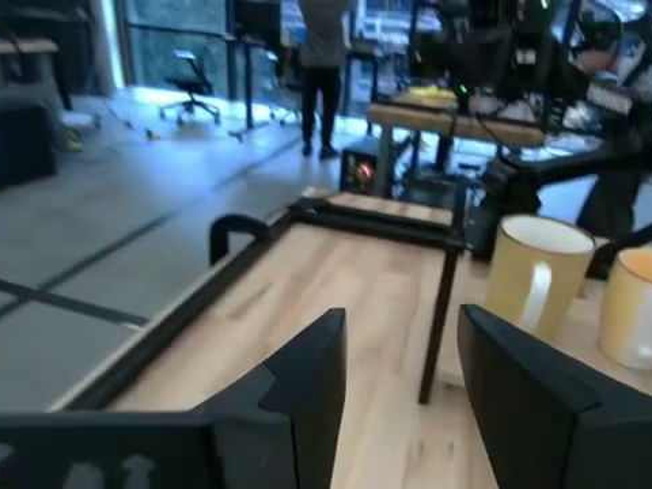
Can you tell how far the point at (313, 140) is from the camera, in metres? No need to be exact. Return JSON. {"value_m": 3.59}
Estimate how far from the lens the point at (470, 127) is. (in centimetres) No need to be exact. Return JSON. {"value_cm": 169}
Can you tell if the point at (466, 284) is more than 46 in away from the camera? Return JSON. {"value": false}
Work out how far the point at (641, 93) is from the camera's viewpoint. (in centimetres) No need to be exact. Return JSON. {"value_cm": 61}
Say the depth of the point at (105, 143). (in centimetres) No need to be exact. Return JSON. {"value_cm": 367}
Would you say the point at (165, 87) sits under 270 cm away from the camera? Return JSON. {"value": false}
